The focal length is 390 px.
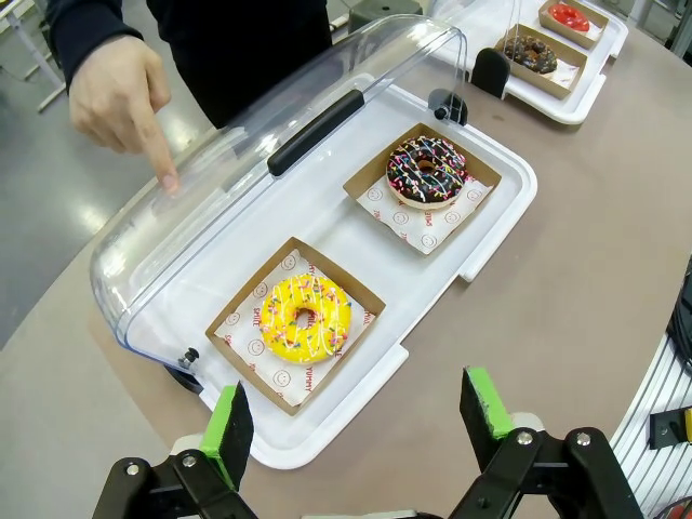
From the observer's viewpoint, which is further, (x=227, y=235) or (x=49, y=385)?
(x=49, y=385)

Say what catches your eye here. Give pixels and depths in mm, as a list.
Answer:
- yellow donut [305,318]: 409 mm

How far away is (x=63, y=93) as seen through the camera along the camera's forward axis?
6.897 feet

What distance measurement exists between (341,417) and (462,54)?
39.4 cm

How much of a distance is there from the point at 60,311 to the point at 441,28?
1851mm

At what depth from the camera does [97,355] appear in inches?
53.51

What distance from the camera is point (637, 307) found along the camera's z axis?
0.39m

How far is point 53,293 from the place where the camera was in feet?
4.89

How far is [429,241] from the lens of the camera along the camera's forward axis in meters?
0.42

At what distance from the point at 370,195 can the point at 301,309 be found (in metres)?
0.15

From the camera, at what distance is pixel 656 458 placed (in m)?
0.42

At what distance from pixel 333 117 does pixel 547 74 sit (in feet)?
1.49

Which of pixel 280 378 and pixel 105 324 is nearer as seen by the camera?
pixel 280 378

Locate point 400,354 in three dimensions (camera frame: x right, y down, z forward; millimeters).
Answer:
(55, 87, 374)

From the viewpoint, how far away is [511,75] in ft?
1.73

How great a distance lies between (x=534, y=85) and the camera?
1.683 feet

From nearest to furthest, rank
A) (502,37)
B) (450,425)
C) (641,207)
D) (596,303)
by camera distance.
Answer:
(450,425)
(596,303)
(641,207)
(502,37)

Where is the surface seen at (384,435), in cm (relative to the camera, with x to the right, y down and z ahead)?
(4.0, 17.0, 36.5)
